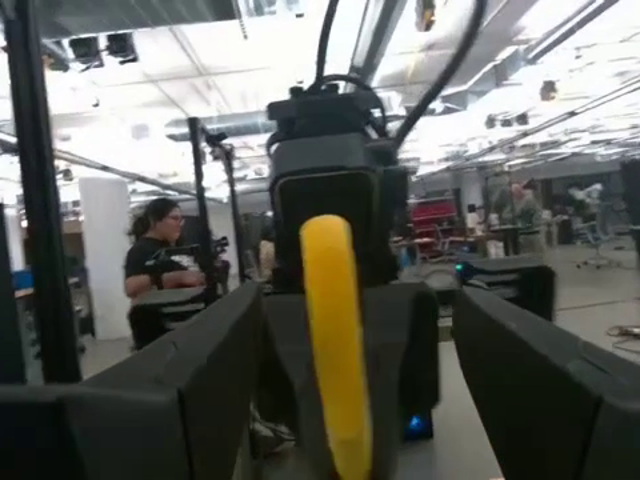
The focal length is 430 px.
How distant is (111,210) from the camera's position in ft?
16.413

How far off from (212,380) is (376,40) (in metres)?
3.125

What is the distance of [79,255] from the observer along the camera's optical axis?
500.4cm

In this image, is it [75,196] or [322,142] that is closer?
[322,142]

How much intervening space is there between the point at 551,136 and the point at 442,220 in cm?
168.2

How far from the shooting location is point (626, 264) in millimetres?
5138

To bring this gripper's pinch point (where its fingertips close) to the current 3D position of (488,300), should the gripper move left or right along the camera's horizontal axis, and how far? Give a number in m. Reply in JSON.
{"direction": "right", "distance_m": 0.029}

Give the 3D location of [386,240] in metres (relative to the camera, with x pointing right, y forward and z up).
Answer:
(0.032, 0.209, 0.000)

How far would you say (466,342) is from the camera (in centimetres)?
9.6

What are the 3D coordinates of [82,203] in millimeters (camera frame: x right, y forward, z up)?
(-2762, 4897, 425)

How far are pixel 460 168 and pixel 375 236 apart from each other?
5.340 meters

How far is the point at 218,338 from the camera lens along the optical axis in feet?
0.249

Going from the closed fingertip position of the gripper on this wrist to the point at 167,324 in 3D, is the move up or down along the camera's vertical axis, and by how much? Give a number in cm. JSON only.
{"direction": "down", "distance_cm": 2.4}

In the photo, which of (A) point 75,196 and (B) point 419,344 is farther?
(A) point 75,196

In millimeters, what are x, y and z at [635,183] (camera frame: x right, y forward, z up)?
(3389, 4652, 608)

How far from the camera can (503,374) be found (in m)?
0.081

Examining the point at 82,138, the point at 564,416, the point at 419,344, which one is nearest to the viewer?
the point at 564,416

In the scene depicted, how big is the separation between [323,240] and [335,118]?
5.80 inches

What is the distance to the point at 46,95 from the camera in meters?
0.580

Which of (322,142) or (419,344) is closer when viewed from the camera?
(419,344)

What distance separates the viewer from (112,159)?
15.767 ft

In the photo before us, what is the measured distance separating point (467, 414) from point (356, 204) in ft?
10.284

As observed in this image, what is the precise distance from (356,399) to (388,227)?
11.2 centimetres

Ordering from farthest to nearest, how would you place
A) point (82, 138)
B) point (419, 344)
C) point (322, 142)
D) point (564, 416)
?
point (82, 138) > point (322, 142) > point (419, 344) > point (564, 416)

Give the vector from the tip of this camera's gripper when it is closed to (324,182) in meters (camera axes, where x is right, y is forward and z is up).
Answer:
(-0.006, 0.081, 0.044)

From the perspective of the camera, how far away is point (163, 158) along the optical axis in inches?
193.31

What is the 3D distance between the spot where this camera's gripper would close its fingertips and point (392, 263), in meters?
0.103
